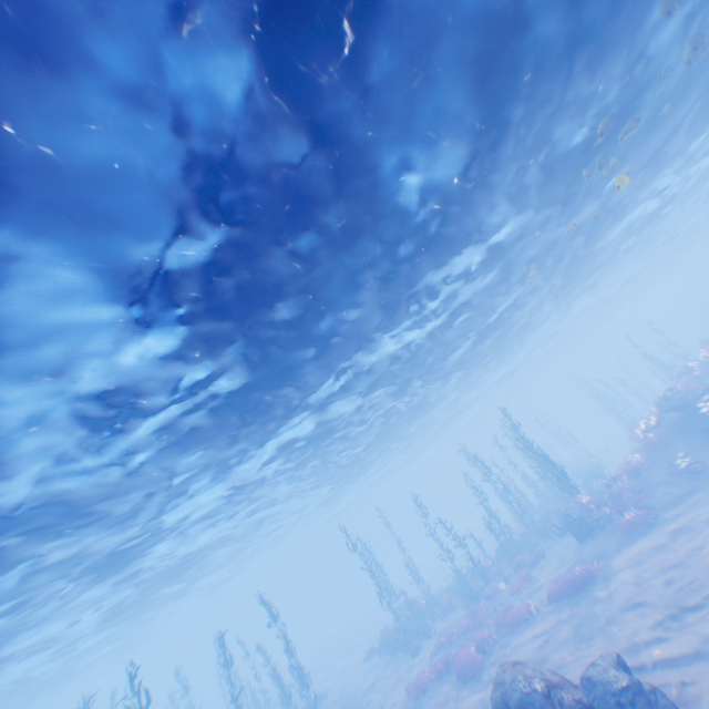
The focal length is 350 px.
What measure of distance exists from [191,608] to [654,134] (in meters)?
65.4

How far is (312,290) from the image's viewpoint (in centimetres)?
1048

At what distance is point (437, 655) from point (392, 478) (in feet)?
150

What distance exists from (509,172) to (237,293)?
9.34 metres

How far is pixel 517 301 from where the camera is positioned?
23016 millimetres

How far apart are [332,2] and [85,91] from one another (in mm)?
3808

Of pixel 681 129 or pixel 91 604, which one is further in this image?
pixel 91 604

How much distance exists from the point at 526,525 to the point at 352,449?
14.2m

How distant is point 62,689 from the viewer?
133 ft

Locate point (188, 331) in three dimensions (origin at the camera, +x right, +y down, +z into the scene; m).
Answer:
(-4.19, -0.58, 8.98)

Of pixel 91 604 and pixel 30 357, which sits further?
pixel 91 604

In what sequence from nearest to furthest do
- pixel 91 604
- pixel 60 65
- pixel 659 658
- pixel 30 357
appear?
pixel 60 65, pixel 30 357, pixel 659 658, pixel 91 604

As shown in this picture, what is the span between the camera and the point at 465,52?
7.30 meters

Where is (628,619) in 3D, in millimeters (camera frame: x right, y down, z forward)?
(8822, 8537, 11406)

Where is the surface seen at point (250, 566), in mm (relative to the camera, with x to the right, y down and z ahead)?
(-14427, 29548, 49375)

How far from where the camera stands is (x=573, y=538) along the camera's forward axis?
68.7 ft

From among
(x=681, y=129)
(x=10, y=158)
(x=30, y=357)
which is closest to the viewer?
(x=10, y=158)

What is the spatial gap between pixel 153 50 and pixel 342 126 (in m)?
3.41

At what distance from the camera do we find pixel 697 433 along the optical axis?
19.7 metres

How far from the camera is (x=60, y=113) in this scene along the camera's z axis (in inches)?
185

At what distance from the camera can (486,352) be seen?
2925 centimetres

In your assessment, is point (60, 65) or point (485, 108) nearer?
point (60, 65)

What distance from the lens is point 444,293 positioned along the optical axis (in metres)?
15.7
